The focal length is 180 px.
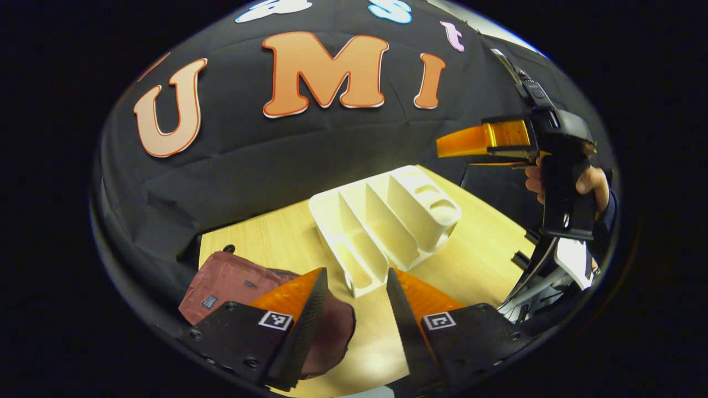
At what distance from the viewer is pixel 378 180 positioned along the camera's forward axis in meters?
0.54

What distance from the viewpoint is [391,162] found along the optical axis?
81.3 centimetres

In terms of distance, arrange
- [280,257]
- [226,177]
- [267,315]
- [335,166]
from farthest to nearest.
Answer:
[335,166] > [280,257] > [226,177] > [267,315]

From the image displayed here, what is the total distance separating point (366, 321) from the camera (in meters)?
0.35

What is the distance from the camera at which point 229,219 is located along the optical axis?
0.57m

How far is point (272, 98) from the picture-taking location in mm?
346

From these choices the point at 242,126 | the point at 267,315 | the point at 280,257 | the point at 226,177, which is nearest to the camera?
the point at 267,315

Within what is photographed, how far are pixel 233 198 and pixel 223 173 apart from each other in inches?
4.95

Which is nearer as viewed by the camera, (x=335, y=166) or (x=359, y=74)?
(x=359, y=74)

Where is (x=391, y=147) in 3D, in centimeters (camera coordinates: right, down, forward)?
(16.8, -26.7, 73.2)

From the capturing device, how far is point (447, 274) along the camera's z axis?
0.43m

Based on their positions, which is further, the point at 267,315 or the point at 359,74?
the point at 359,74

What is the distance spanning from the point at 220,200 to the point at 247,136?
0.927ft

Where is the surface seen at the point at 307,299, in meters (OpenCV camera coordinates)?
(-0.029, 0.071, 0.091)

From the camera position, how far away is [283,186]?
0.60m

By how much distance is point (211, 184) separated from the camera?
420mm

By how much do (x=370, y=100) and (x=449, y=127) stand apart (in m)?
0.59

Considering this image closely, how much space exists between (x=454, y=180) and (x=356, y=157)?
0.93 meters

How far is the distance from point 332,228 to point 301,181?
231mm

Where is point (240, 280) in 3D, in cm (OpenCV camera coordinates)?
(-32.5, 26.0, 37.7)

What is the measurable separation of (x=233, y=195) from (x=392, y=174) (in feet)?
1.79

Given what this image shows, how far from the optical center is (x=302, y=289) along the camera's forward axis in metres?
0.10

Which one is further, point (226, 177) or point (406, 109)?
point (406, 109)
